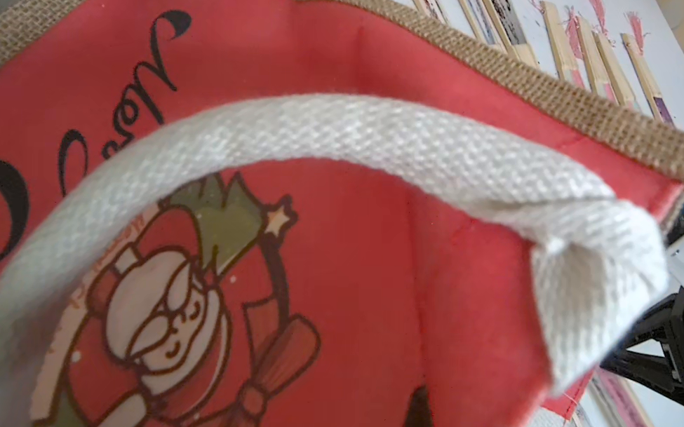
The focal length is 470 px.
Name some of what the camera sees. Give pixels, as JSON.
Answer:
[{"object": "white handle", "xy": [285, 134]}]

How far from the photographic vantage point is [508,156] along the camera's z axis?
8.3 cm

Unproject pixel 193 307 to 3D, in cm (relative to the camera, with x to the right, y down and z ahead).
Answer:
(-3.9, 2.3, 14.9)

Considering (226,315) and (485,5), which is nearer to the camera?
(226,315)

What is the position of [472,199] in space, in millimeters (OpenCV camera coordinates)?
(25, -2, 88)

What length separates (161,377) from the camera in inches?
5.83

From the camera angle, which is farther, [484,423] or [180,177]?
[180,177]

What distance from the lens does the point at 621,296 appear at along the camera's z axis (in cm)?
7.2

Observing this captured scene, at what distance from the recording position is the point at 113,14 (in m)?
0.221

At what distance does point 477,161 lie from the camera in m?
0.085

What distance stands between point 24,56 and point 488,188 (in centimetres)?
21.3

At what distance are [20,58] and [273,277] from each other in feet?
0.512

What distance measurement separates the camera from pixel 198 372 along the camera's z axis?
144 mm

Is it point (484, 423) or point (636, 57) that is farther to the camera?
point (636, 57)

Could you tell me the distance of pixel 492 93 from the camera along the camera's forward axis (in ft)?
0.352

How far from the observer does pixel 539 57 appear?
52.2 cm

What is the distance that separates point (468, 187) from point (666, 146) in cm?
4.2

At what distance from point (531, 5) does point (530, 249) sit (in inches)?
22.77
